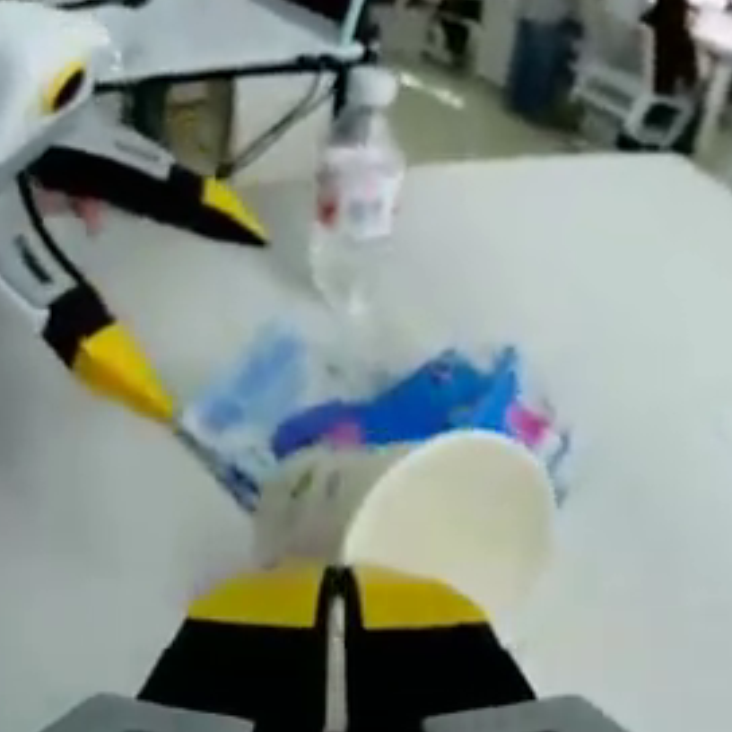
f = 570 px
point-to-point distance the plastic bottle at (364, 168)–the paper cup at (453, 507) (cm) = 27.9
width across the plastic bottle at (364, 168) (cm) = 5.6
more distant: the paper cup at (453, 507) or the plastic bottle at (364, 168) = plastic bottle
